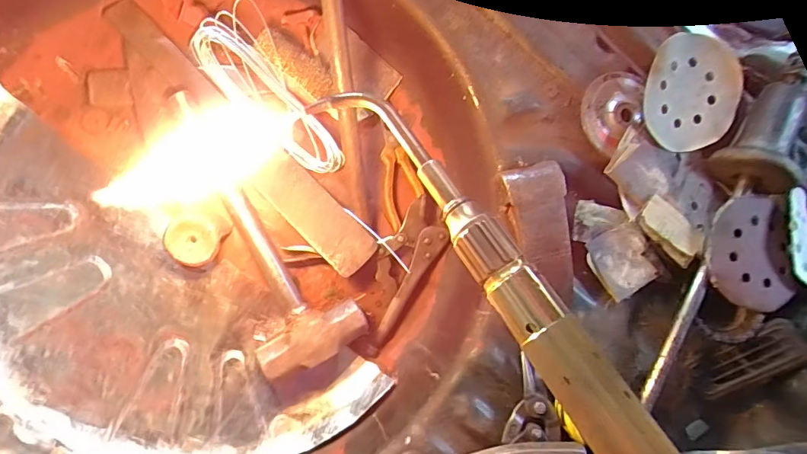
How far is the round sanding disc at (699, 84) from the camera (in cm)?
50.5
